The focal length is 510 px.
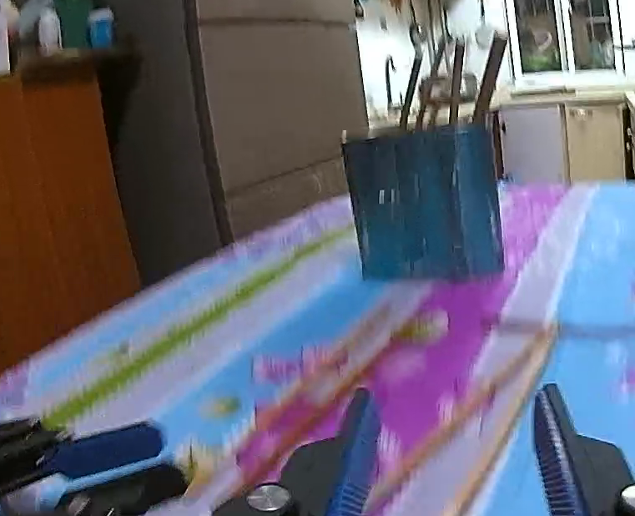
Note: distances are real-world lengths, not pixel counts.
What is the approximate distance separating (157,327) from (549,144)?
2.85 m

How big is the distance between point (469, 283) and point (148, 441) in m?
0.31

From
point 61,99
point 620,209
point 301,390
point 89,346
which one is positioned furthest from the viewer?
point 61,99

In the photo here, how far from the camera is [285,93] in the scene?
3.694 ft

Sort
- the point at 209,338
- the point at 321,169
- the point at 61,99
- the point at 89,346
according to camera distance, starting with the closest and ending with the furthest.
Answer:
the point at 209,338
the point at 89,346
the point at 61,99
the point at 321,169

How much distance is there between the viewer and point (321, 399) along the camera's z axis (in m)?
0.32

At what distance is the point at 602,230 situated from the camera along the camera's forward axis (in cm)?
50.3

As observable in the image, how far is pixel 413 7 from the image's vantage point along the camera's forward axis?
3.08 metres

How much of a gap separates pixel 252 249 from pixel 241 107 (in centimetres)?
42.7

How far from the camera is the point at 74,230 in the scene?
992 mm

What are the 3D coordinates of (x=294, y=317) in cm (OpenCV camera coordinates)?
(-2.1, 5.2, 45.6)

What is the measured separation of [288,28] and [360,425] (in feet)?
3.79

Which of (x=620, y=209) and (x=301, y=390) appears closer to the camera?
(x=301, y=390)

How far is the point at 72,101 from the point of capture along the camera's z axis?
0.96 m

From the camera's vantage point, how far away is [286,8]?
1.10 m

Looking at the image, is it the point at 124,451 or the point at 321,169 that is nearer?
the point at 124,451

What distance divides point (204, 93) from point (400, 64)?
7.570 ft

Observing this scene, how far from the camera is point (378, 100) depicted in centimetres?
275.6

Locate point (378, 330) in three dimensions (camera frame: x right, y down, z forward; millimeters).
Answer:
(46, 55, 392)

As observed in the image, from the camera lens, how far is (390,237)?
1.575 feet

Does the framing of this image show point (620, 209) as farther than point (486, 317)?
Yes

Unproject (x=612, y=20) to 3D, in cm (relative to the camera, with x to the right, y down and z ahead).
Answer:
(188.9, -165.2, 279.2)

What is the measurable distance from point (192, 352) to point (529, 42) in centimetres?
351.0
